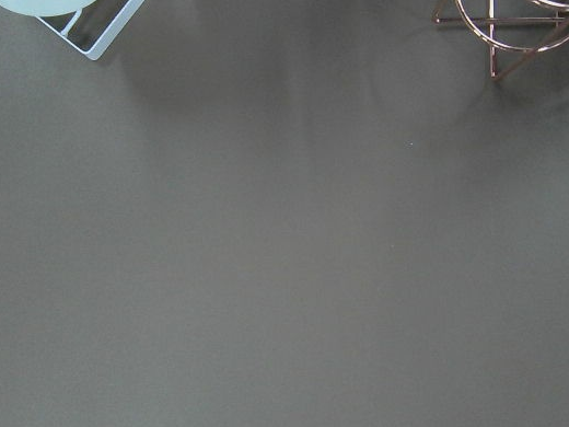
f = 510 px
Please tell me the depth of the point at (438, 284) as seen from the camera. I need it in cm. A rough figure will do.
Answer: Around 36 centimetres
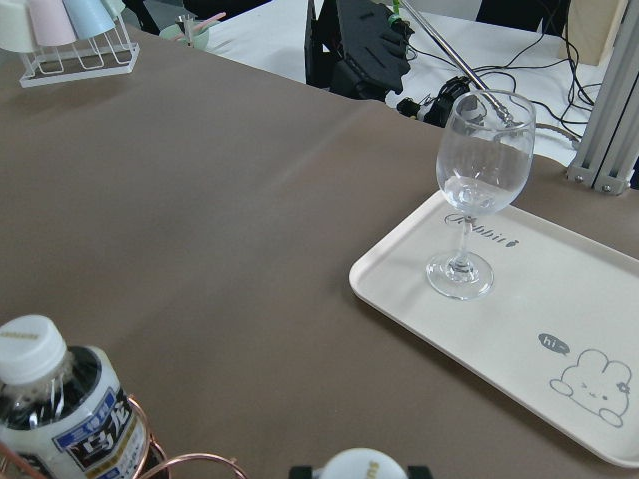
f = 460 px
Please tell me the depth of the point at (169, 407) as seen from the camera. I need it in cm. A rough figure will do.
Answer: Around 42 centimetres
